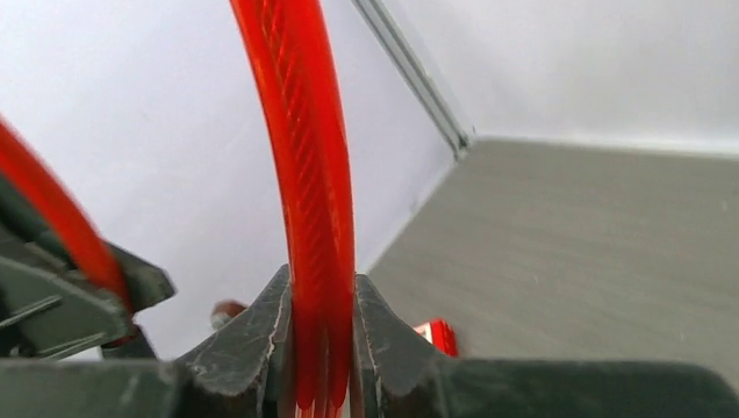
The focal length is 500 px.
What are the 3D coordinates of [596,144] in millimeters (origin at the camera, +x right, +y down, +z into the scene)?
(327, -93, 751)

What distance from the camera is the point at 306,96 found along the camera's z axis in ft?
0.273

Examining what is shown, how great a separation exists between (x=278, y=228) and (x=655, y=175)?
544 mm

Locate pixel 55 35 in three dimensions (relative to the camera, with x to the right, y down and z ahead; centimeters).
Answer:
(-39.8, -22.0, 61.2)

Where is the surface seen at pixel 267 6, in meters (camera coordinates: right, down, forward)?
(-0.016, -0.031, 0.077)

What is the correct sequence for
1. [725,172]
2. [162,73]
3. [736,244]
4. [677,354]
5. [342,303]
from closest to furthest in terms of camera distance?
[342,303] < [677,354] < [736,244] < [725,172] < [162,73]

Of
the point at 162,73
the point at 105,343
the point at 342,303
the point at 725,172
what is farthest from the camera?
the point at 162,73

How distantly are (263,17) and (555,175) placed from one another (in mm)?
736

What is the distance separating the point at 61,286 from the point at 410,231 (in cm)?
69.3

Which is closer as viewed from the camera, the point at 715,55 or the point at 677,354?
the point at 677,354

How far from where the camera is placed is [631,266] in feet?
1.906

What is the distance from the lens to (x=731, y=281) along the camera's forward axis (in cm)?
51.0

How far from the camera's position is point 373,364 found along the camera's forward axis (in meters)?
0.080

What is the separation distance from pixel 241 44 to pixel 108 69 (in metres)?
0.191

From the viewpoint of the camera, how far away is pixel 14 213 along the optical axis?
8.62 inches

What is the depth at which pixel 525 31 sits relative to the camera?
693mm

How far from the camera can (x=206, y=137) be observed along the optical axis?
73.8 centimetres

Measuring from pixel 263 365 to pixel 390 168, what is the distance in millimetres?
865

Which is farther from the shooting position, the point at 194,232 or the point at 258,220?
the point at 258,220

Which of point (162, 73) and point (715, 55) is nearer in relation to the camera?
point (715, 55)

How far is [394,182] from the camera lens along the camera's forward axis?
0.945 m

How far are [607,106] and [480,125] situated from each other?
25.4 centimetres

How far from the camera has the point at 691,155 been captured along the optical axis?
0.645 meters
